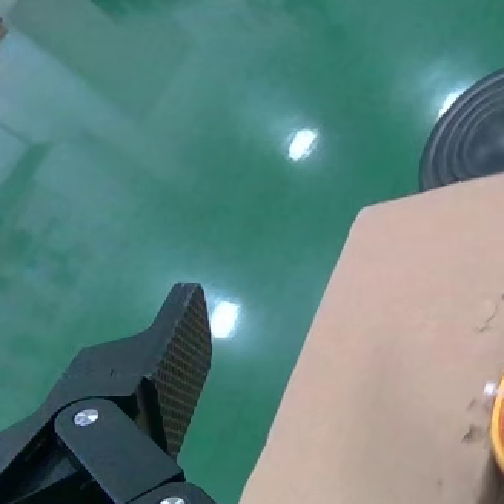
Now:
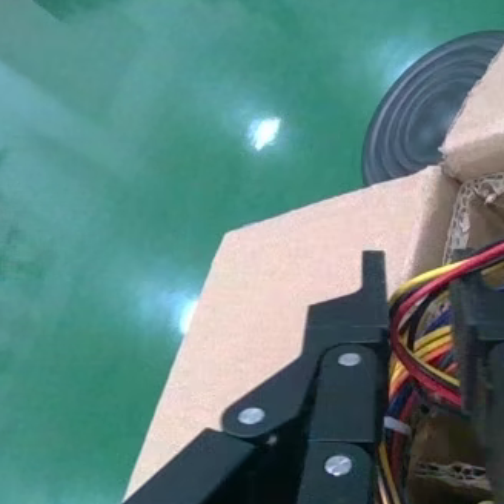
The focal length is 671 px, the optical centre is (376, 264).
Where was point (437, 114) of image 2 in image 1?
[494, 132]
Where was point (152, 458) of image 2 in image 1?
[306, 378]
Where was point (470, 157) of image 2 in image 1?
out of view
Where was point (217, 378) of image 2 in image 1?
[366, 316]
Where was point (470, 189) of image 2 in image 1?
out of view
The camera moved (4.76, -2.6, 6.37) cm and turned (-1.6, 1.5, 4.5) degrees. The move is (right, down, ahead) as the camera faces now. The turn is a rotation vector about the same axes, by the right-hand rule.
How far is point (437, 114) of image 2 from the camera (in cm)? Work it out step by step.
Match in image 1: (494, 132)
Lens distortion: small
Corrected for the turn = (494, 132) rotated by (1.6, -1.5, -4.5) degrees = (465, 105)
Shift in x = 465 - 437 = 28 px
Pixels from centre = 465 - 376 = 89 px
Depth = (focal length * move right - pixels from centre * move ahead) / shift = (671 * 4.76 - 89 * 6.37) / 28 = (3193.96 - 566.93) / 28 = 2627.03 / 28 = 93.8 cm
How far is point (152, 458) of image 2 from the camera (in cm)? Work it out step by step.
Match in image 1: (306, 378)
Lens distortion: small
Corrected for the turn = (306, 378) rotated by (1.6, -1.5, -4.5) degrees = (297, 365)
Shift in x = 297 - 152 = 145 px
Pixels from centre = 297 - 376 = -79 px
Depth = (focal length * move right - pixels from centre * move ahead) / shift = (671 * 4.76 - (-79) * 6.37) / 145 = (3193.96 - (-503.23)) / 145 = 3697.19 / 145 = 25.5 cm
